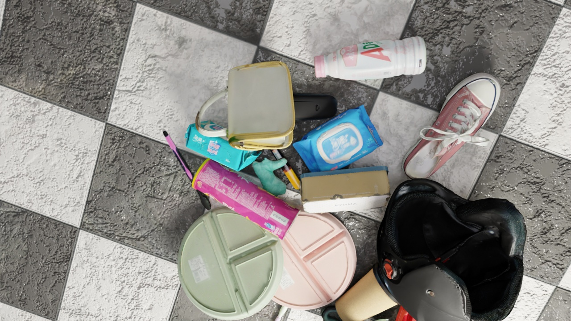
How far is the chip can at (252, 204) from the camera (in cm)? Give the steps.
Edges: (196, 171), (290, 226)
True span across the view ≈ 21.6 cm
Span in pixels = sqrt((290 - 196)^2 + (226 - 171)^2) = 109 px
Focal length ≈ 410 px
Distance from the camera = focal length * true span / span in pixels = 410 * 21.6 / 109 = 81.2 cm
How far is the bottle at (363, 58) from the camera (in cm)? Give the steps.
Edges: (314, 67), (426, 54)
True span across the view ≈ 20.7 cm
Span in pixels = sqrt((426 - 314)^2 + (67 - 54)^2) = 113 px
Distance from the camera = focal length * true span / span in pixels = 410 * 20.7 / 113 = 75.1 cm
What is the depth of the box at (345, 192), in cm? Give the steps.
Edges: (300, 194), (389, 186)
True span across the view ≈ 17.2 cm
Span in pixels = sqrt((389 - 300)^2 + (194 - 186)^2) = 89 px
Distance from the camera = focal length * true span / span in pixels = 410 * 17.2 / 89 = 79.2 cm
